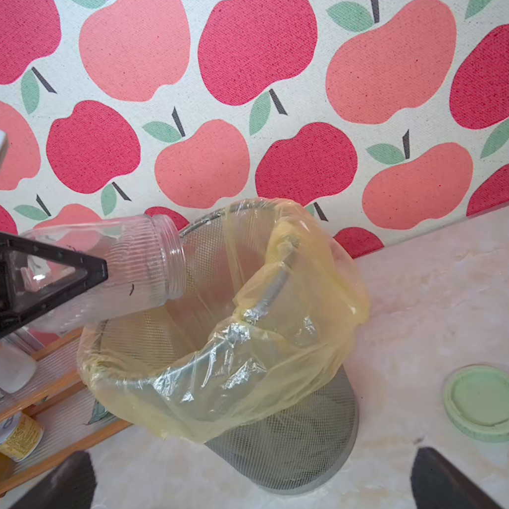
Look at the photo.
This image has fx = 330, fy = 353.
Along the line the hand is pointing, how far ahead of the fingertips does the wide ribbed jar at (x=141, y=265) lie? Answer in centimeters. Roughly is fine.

About 17 cm, forward only.

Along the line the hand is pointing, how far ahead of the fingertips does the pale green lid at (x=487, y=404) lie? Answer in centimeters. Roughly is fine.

About 21 cm, forward only.

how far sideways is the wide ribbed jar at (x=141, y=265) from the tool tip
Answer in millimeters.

About 86 mm left.

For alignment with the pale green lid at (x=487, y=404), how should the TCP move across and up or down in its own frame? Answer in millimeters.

It's 264 mm right and 193 mm down.

